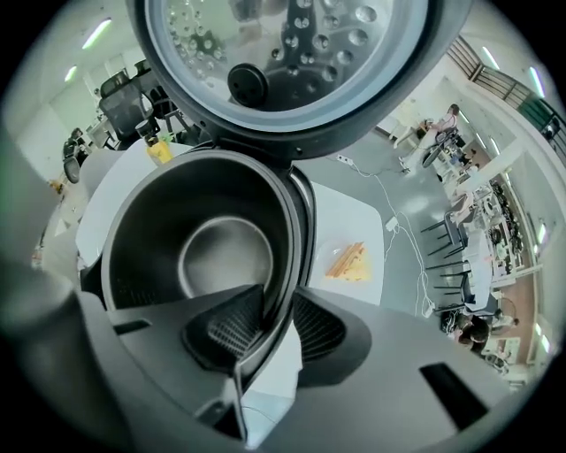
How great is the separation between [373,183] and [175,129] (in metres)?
2.284

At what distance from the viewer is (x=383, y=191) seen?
1.491 meters

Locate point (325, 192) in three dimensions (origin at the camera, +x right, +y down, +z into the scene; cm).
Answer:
(13.6, -9.4, 40.3)

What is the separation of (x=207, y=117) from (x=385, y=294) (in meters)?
1.616

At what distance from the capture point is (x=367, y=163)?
1664mm

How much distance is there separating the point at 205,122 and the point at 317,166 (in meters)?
1.540

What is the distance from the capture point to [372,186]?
1.494 m

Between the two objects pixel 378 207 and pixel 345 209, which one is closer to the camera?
pixel 345 209

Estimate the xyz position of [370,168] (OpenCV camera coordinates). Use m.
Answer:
(1.256, -0.766, 1.626)

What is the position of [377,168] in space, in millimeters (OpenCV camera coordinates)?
(1419, -801, 1665)

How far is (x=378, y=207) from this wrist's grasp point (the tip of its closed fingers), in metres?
1.730

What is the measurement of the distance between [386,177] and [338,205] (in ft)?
6.422

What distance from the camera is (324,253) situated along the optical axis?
32.8cm

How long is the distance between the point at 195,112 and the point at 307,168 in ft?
4.797

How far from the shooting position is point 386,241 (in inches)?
47.87

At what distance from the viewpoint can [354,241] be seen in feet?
1.164

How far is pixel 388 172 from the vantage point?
1.685 m

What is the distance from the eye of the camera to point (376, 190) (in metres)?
1.473

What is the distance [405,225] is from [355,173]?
934mm

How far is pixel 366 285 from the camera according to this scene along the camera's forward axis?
0.313 metres

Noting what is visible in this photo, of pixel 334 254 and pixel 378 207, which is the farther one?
pixel 378 207

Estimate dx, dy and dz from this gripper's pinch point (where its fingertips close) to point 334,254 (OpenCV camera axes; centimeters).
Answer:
(14.6, 3.1, 22.5)
